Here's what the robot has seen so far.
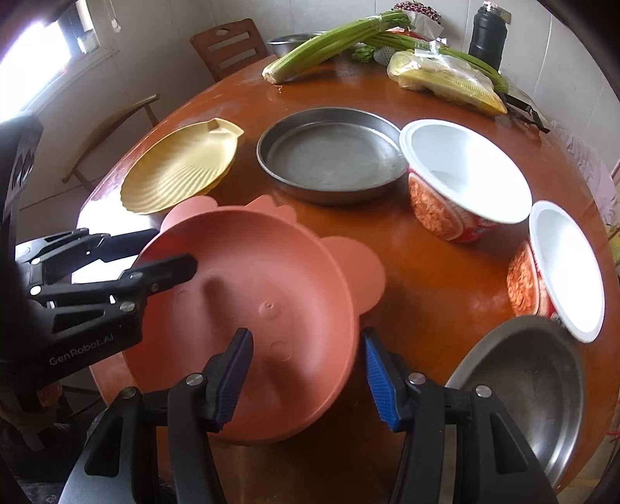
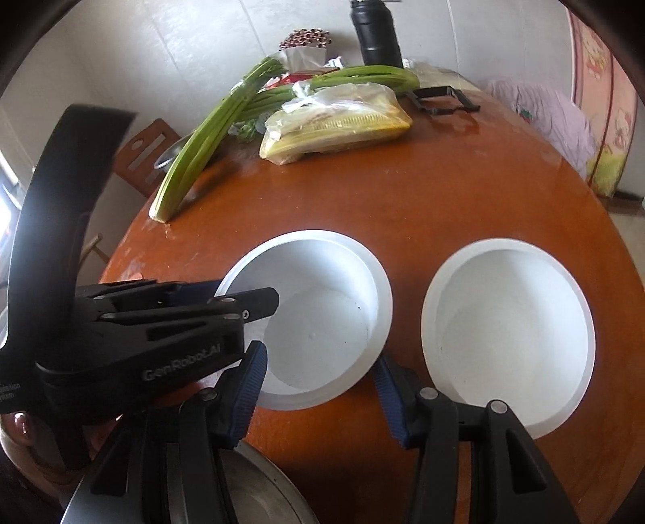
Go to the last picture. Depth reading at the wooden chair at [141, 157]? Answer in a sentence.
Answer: That's 0.829 m.
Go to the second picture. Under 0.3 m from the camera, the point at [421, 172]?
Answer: yes
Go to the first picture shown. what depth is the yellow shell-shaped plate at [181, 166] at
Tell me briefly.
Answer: Maybe 0.214 m.
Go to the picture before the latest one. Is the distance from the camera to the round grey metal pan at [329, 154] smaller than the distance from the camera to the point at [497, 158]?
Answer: no
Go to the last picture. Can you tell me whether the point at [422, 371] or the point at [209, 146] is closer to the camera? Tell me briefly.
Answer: Closer: the point at [422, 371]
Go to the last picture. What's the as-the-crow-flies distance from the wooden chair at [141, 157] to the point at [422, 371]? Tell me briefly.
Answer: About 1.310 m apart.
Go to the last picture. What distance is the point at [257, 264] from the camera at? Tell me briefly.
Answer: Looks like 0.157 m.
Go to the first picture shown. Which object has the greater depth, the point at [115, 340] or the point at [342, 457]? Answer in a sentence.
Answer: I think the point at [342, 457].
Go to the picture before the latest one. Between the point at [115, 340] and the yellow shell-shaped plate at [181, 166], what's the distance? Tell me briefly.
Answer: About 0.209 m apart.
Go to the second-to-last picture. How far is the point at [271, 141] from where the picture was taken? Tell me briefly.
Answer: 0.205 m.
